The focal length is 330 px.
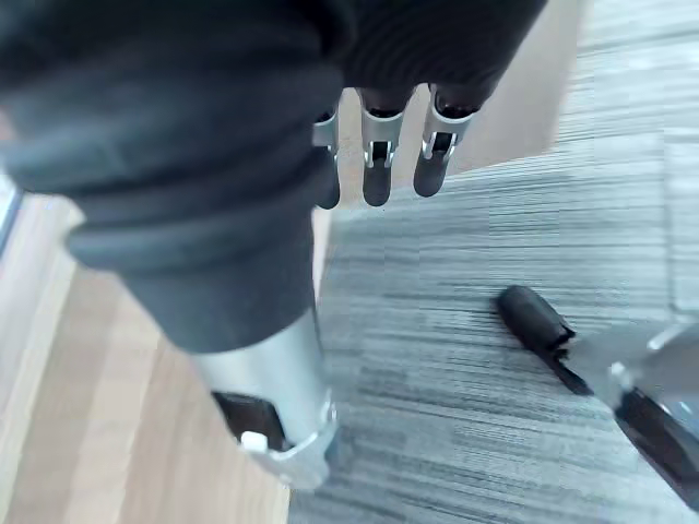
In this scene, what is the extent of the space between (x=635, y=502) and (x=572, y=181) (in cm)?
48.7

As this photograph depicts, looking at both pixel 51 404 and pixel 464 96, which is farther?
pixel 51 404

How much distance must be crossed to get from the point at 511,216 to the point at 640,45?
0.386m

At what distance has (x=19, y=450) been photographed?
274 mm

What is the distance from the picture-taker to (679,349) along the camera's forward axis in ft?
0.801

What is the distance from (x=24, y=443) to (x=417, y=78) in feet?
1.307

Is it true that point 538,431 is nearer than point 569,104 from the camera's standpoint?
Yes

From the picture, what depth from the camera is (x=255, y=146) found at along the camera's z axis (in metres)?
0.045

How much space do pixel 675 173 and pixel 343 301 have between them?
1.943 feet

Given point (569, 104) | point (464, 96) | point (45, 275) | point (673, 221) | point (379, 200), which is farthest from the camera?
point (569, 104)

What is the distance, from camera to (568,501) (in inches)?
18.23

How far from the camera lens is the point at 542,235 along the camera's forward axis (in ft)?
1.869

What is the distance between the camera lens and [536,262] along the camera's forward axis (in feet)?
1.844

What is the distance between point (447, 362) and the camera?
58.0cm

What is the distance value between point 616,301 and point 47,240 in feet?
2.401

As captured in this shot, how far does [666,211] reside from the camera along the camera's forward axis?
1.653 ft

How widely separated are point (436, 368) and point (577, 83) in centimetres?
58.7

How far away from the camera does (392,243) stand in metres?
0.685

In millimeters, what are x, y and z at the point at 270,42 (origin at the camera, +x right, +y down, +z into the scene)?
(-8, -29, 41)

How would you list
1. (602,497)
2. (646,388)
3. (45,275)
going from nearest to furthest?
1. (646,388)
2. (45,275)
3. (602,497)

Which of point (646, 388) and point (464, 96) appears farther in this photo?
point (646, 388)

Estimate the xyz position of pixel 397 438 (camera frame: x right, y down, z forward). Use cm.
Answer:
(10.3, 28.7, 58.0)

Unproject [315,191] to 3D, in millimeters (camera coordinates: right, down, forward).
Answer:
(-4, -14, 55)
